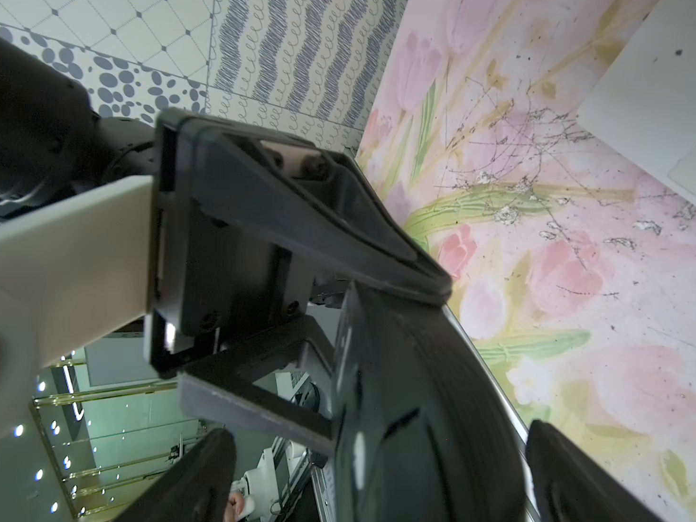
<question>Which is closer to the camera if you compare the point at [557, 8] and the point at [192, 296]?</question>
<answer>point at [192, 296]</answer>
<question>Which is closer to the camera if you compare the point at [321, 233] and the point at [496, 198]?</question>
<answer>point at [321, 233]</answer>
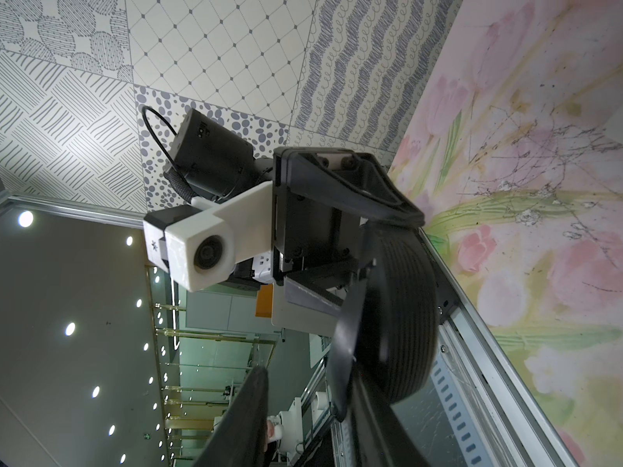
<question>Which is closer to the camera if you compare the point at [374, 359] and the point at [21, 129]?</question>
<answer>point at [374, 359]</answer>
<question>Which is closer to the camera if you compare the point at [51, 165] and the point at [569, 48]?</question>
<answer>point at [569, 48]</answer>
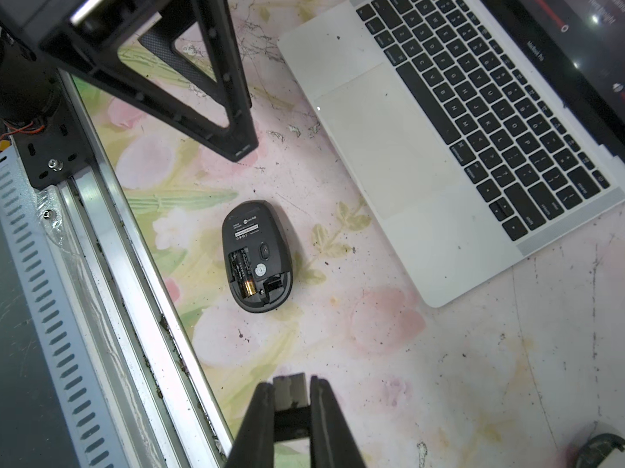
<question>Which is closer to the camera if you compare the point at [545, 204] and the point at [168, 40]?</question>
<answer>point at [168, 40]</answer>
